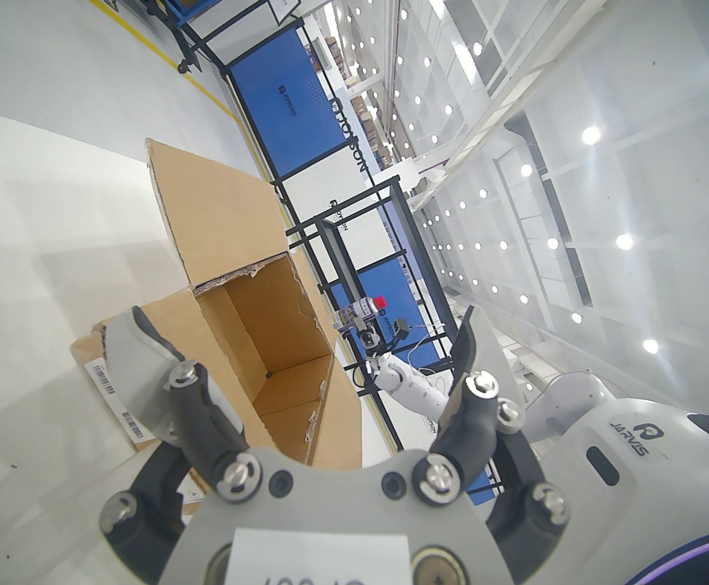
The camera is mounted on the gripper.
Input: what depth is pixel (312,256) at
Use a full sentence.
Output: Measured from the camera, pixel (312,256) is 3.34 meters away.
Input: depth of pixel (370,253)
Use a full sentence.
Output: Pixel (370,253) appears at a camera distance of 3.20 meters.
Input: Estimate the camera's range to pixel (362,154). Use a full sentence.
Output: The camera depth at pixel (362,154) is 3.06 meters.
